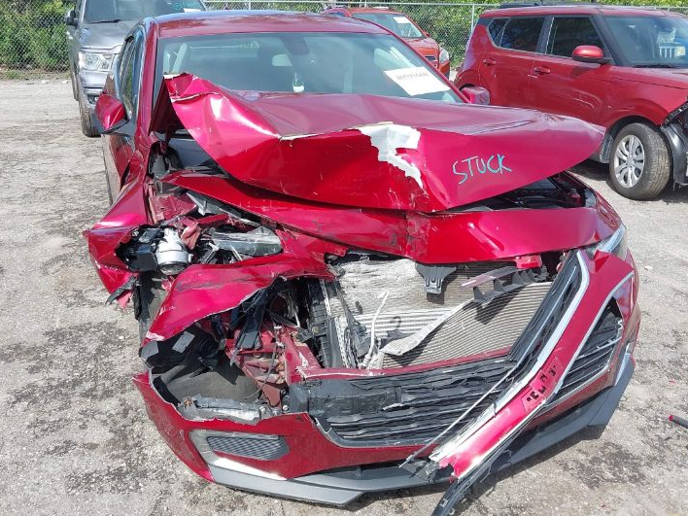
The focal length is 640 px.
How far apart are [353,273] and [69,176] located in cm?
553

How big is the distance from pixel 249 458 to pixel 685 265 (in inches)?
159

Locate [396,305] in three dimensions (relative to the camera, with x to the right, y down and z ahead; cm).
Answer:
(20, 18, 247)

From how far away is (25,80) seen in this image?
598 inches

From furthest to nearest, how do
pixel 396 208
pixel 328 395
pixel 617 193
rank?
1. pixel 617 193
2. pixel 396 208
3. pixel 328 395

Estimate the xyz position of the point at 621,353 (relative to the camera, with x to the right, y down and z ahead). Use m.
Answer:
(1.11, 0.38, 2.57)

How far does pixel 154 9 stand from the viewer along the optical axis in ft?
30.6

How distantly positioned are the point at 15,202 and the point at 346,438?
5.24 meters

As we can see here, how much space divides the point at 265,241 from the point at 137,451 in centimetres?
111

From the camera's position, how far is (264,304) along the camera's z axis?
2.36 meters

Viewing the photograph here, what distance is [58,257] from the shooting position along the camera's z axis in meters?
4.88

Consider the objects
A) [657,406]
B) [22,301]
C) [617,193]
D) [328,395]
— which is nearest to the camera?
[328,395]

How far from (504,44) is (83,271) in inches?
237

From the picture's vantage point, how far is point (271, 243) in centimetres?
257

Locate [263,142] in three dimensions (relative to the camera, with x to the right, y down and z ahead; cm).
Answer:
(-31, -44, 246)

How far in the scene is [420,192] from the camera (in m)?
2.41

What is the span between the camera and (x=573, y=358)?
2.22 metres

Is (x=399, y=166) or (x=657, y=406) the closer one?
(x=399, y=166)

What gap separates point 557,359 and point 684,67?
5.75 m

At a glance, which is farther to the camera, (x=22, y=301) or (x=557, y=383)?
(x=22, y=301)

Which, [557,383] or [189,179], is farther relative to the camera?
[189,179]

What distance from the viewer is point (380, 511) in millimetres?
2513

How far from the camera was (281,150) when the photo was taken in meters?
2.45
